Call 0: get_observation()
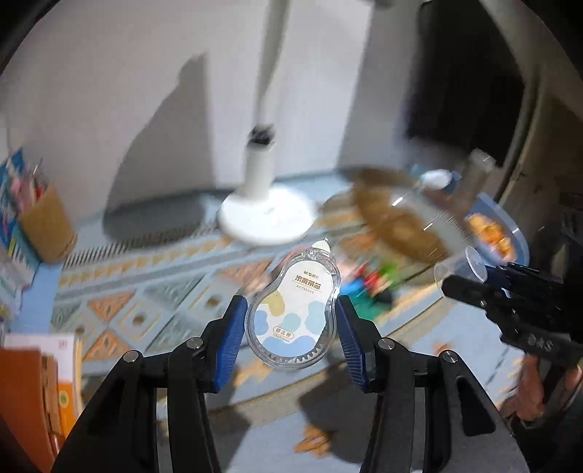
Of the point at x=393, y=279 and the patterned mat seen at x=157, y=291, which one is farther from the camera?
the point at x=393, y=279
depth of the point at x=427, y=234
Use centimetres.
40.7cm
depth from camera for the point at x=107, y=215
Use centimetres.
32.2cm
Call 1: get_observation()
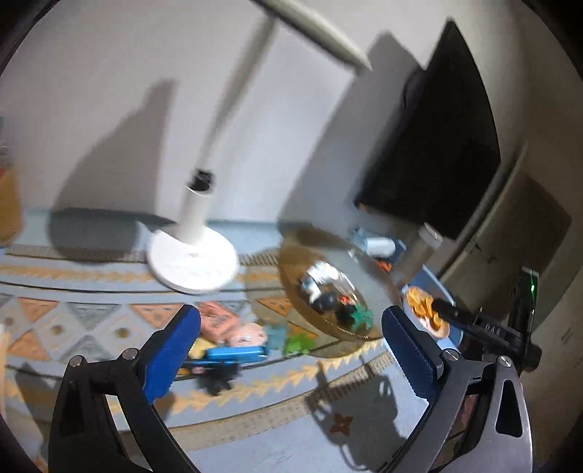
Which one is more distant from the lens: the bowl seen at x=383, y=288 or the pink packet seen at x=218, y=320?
the bowl
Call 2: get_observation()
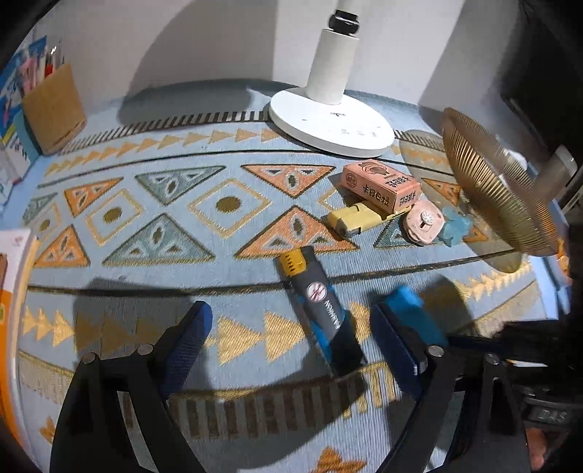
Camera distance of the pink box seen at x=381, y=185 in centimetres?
15.1cm
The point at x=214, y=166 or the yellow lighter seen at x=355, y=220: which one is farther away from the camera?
the point at x=214, y=166
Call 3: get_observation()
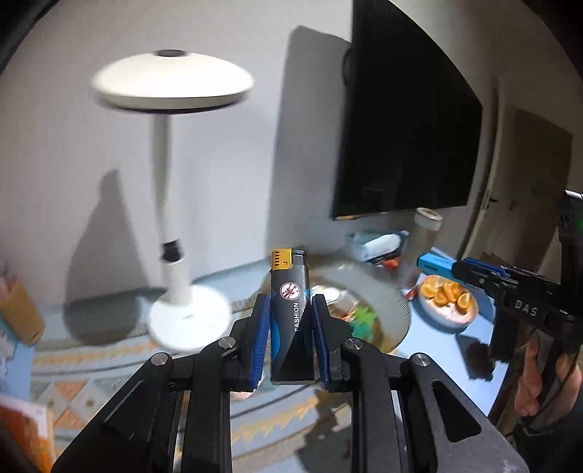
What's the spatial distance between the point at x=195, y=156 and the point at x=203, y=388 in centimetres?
37.0cm
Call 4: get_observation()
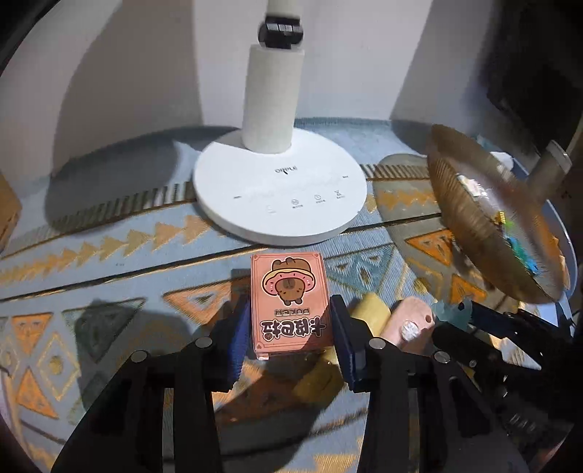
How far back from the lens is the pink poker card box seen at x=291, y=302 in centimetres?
11.1cm
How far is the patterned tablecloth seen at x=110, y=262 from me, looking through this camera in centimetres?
13.1cm
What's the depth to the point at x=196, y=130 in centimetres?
22.5cm
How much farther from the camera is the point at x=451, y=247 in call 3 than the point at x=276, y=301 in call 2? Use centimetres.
134.5cm
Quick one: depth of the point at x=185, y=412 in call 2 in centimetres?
8.5cm
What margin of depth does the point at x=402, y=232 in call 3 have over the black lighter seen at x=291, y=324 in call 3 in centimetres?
52.1cm
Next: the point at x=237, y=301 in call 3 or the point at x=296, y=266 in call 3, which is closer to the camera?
the point at x=296, y=266 in call 3
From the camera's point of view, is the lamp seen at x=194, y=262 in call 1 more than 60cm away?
no
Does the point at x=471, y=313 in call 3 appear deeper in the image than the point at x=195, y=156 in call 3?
yes
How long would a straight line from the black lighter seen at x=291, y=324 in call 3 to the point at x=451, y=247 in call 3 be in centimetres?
189.8cm
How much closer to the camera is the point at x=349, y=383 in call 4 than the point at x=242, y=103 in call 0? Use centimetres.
25.0cm
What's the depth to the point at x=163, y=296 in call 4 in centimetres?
12.7cm
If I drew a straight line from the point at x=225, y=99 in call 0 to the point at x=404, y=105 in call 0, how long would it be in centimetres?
42.6cm
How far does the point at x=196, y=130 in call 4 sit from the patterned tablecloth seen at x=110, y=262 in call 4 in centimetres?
17.8cm
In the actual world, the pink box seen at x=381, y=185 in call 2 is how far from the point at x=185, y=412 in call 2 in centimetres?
19.2cm
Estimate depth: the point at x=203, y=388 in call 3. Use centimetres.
5.5cm
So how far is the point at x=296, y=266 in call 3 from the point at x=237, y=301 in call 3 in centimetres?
33.0cm
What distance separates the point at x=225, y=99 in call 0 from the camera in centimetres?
30.1cm
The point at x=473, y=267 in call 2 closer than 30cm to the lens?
yes
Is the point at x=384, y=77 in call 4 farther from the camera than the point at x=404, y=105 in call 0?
no
